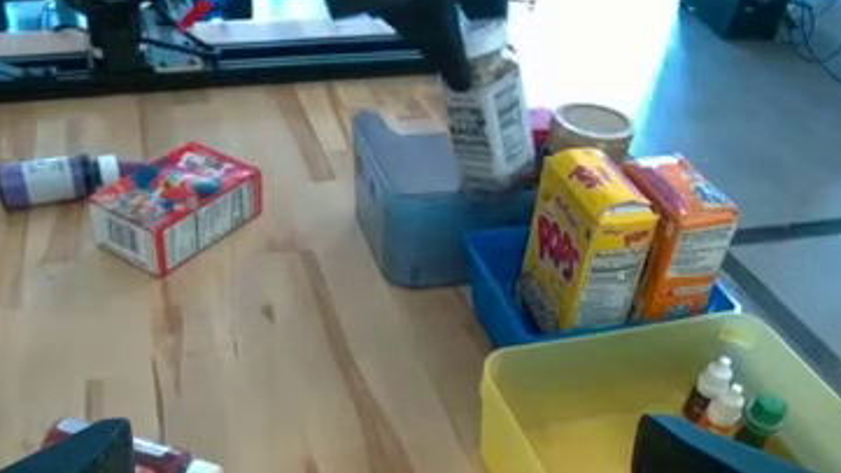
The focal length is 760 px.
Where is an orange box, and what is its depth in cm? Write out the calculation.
Pixel: (695, 208)
Opposite edges: (677, 158), (690, 316)
Size in pixels = sqrt((690 - 677)^2 + (316 - 158)^2) = 159 px
True size ≈ 9.7 cm
Depth = focal length * true size / size in pixels = 760 * 9.7 / 159 = 46.4 cm
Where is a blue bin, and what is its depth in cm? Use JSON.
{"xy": [492, 248], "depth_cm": 52.5}
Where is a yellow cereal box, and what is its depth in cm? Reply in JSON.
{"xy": [592, 215], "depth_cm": 42.9}
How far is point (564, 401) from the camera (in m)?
0.460
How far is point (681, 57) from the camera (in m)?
3.137
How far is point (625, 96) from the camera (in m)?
2.829
